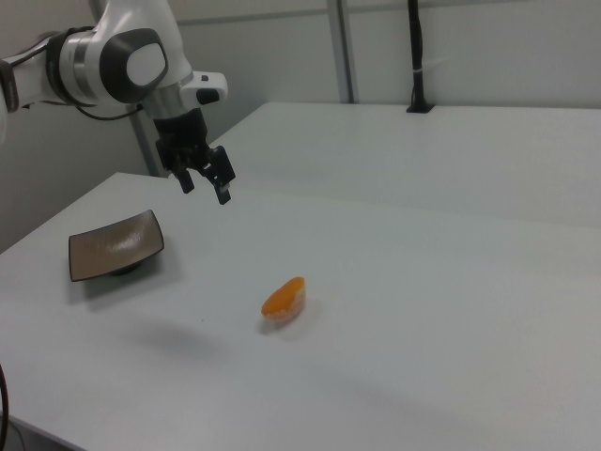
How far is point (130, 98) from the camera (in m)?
0.75
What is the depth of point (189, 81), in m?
0.84
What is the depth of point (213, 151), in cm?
88.1
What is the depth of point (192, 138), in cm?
88.0
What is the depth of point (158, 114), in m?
0.84
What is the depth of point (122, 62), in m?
0.72
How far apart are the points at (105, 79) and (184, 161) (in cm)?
23.8
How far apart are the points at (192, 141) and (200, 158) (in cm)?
3.3
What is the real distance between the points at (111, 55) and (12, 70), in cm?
12.5
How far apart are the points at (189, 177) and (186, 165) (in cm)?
5.7
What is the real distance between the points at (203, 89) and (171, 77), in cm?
4.9
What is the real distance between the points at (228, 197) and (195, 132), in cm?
12.4
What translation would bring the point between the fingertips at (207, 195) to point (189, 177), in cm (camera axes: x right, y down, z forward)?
-3.4, -3.4, 1.6
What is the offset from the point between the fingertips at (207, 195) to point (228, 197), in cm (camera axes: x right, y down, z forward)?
4.2, 0.5, -3.9
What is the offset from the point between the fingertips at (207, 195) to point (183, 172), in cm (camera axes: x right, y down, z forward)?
-4.1, -4.1, 0.5
